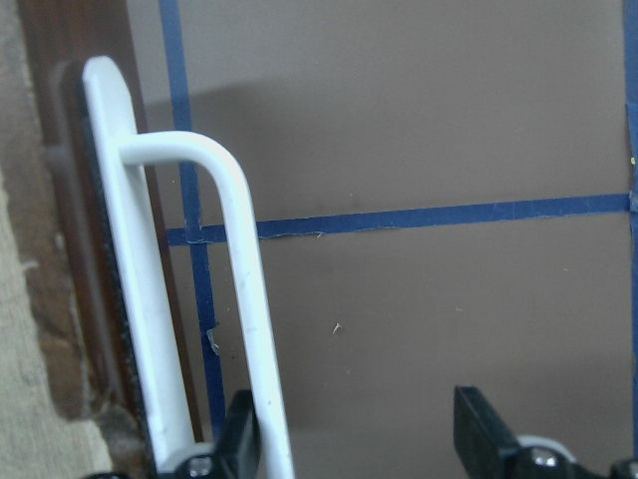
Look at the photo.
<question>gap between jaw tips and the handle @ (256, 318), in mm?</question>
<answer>57 mm</answer>
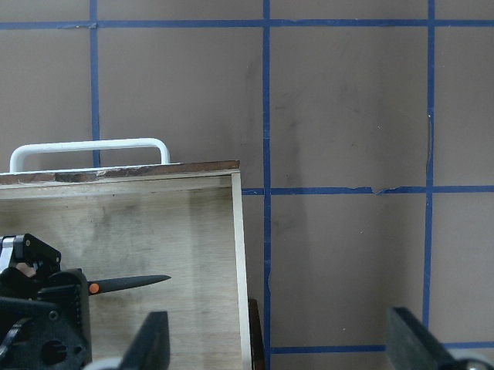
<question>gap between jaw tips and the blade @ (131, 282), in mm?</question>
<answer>267 mm</answer>
